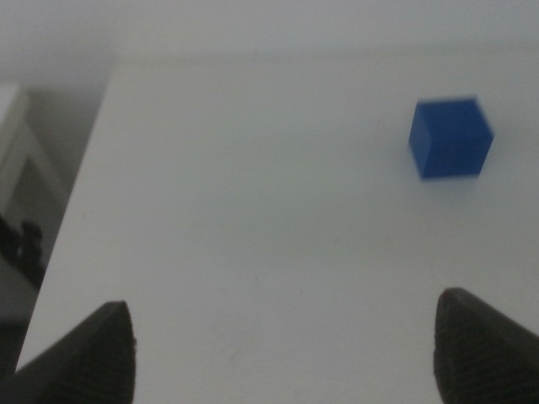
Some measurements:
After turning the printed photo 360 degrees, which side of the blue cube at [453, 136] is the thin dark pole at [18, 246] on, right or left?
Left
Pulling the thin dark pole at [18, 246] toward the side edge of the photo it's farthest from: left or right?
Right
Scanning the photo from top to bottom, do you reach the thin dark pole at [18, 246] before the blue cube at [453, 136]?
No
